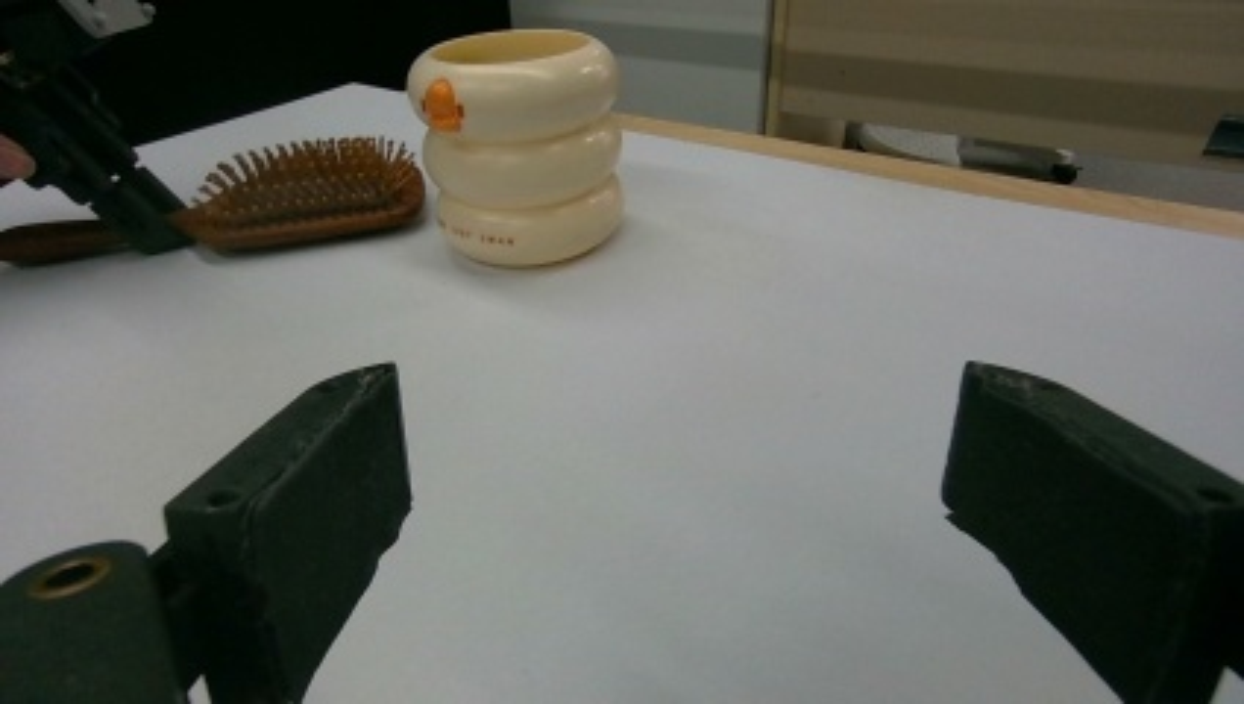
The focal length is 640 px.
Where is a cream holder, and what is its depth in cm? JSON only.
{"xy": [511, 92], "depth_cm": 27.6}
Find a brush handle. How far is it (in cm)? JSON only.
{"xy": [66, 242], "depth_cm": 36.0}
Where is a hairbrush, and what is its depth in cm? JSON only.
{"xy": [303, 192], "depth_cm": 36.4}
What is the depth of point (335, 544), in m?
0.074
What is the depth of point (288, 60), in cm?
137.4
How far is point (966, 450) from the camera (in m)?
0.093
